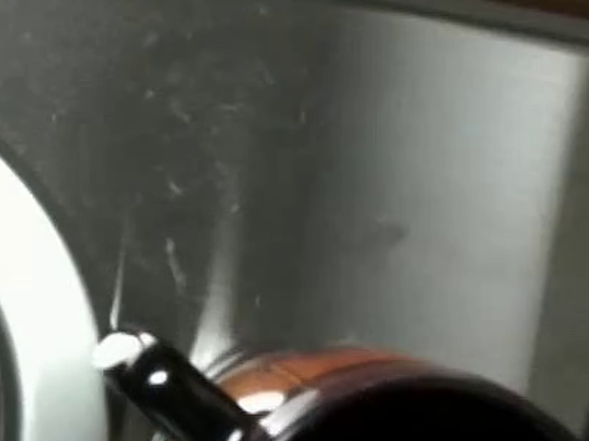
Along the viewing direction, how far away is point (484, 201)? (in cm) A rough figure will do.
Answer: 33 cm
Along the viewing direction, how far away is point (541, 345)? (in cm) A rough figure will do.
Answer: 33 cm
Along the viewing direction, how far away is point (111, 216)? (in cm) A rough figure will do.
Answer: 31 cm
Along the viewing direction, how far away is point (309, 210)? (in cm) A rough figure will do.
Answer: 32 cm
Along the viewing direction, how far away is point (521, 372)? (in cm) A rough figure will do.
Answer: 33 cm
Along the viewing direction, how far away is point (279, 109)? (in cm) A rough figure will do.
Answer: 32 cm
